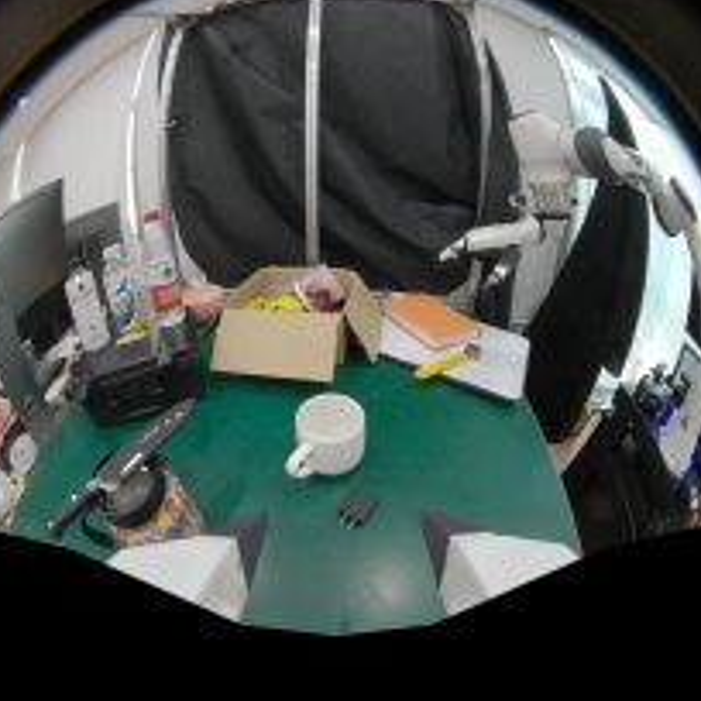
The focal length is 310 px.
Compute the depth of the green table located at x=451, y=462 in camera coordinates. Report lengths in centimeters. 41.2
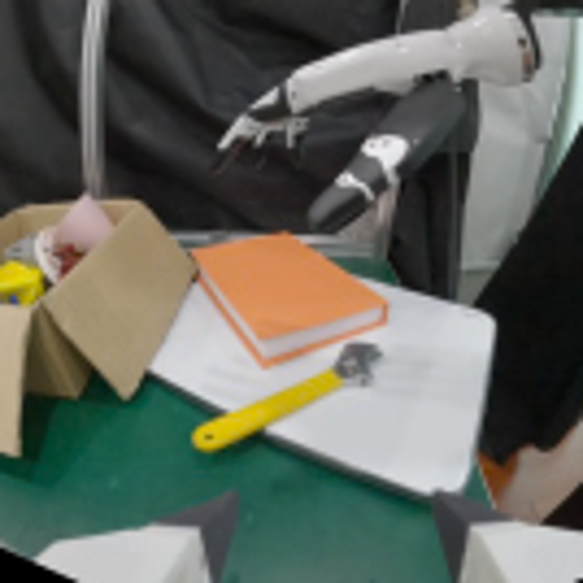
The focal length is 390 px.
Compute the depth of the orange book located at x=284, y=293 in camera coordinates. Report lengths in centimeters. 42.6
